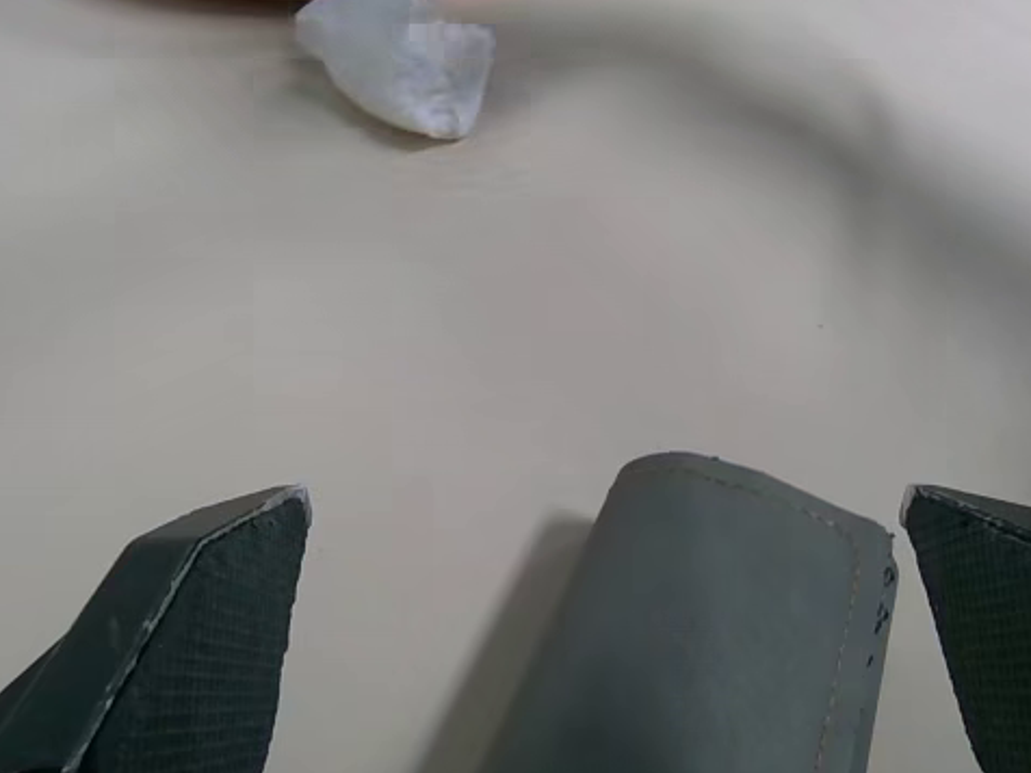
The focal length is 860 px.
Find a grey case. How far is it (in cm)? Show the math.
Position in the image: (702, 724)
Edge pixels: (513, 701), (867, 762)
Size in the image = sqrt((867 - 513)^2 + (762 - 701)^2) = 359 px
Physical size ≈ 5.8 cm
Depth = focal length * physical size / size in the image = 860 * 5.8 / 359 = 13.9 cm
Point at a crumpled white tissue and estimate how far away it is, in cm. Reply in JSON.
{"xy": [397, 55], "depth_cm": 27.4}
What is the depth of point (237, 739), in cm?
7.8
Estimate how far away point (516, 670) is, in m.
0.17
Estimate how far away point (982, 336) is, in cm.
25.7
